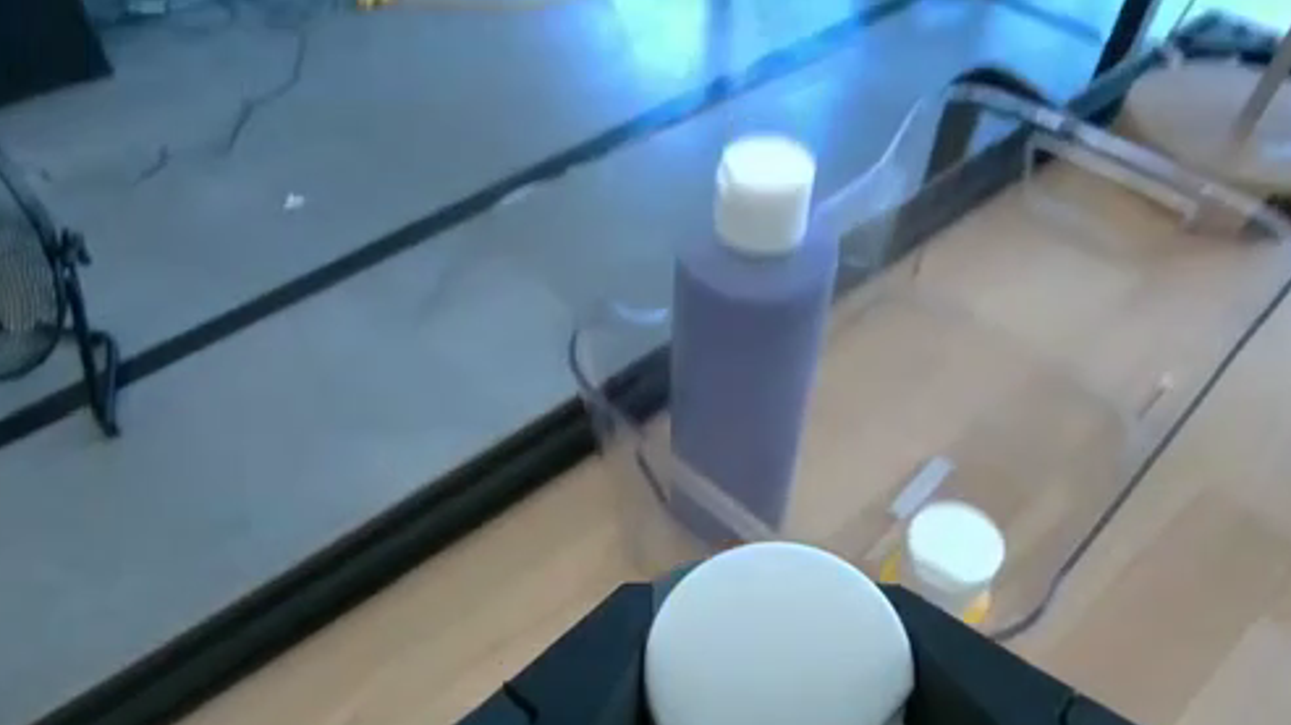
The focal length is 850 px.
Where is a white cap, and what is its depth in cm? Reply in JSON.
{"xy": [765, 168], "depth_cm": 23.6}
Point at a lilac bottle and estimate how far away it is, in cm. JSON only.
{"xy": [755, 270], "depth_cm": 24.8}
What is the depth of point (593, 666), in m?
0.08
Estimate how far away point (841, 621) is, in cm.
8.6
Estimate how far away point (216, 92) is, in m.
2.12
